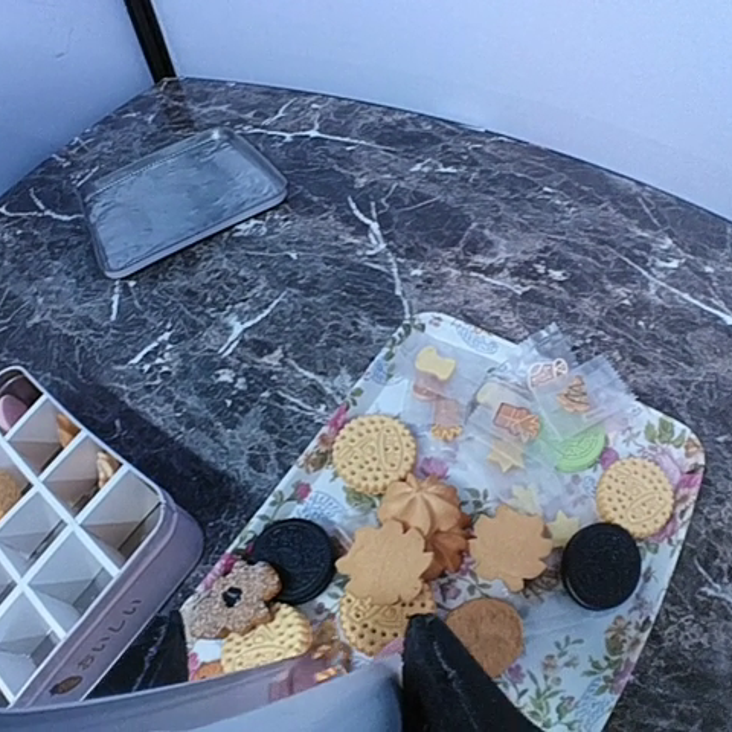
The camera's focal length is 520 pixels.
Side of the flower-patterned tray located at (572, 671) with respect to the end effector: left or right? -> Right, that's it.
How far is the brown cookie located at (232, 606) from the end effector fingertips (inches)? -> It's 6.5 in.
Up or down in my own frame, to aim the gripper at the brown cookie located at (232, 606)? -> In the tool frame, the vertical direction toward the brown cookie located at (232, 606) is down.
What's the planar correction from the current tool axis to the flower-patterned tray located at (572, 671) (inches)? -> Move the gripper 5.3 in to the right and 5.4 in down.
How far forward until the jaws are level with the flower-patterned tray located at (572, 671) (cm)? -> Close to 5.8 cm.
